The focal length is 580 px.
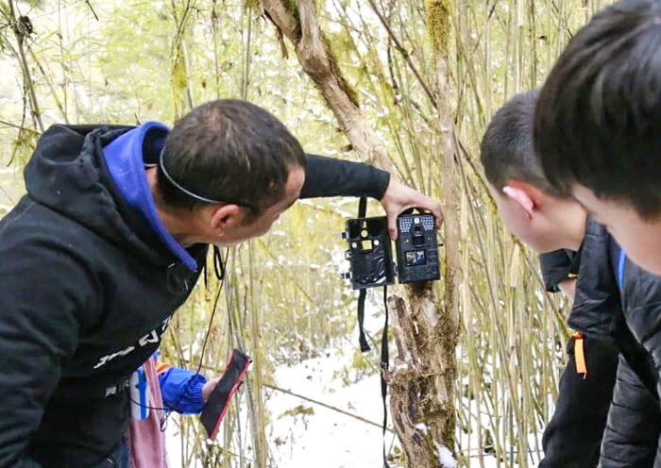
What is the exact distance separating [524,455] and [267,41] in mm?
1238

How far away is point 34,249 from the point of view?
56 centimetres

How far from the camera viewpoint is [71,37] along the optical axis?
161 cm

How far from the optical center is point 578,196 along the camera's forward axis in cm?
36

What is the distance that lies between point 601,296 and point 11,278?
2.11 ft

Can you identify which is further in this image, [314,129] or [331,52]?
[314,129]

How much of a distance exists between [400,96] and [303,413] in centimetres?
158

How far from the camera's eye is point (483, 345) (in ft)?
5.15

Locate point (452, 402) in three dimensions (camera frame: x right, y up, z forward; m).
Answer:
(0.19, -0.27, 0.92)

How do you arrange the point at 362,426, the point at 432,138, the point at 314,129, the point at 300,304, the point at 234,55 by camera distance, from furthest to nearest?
the point at 300,304 → the point at 362,426 → the point at 314,129 → the point at 234,55 → the point at 432,138

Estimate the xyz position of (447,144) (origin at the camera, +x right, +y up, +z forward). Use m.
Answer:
(0.16, 0.12, 0.81)

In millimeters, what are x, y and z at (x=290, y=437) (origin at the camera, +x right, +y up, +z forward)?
(-163, -829, 2365)

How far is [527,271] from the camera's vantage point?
1208mm

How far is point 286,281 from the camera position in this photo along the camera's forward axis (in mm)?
2525

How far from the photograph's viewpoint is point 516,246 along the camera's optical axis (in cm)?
104

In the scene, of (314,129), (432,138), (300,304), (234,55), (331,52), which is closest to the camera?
(331,52)

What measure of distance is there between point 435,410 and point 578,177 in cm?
65

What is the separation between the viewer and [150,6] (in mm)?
1566

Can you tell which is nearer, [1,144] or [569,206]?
[569,206]

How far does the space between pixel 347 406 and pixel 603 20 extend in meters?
2.31

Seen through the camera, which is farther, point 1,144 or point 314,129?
point 314,129

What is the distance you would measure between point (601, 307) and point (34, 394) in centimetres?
63

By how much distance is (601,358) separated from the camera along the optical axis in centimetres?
91
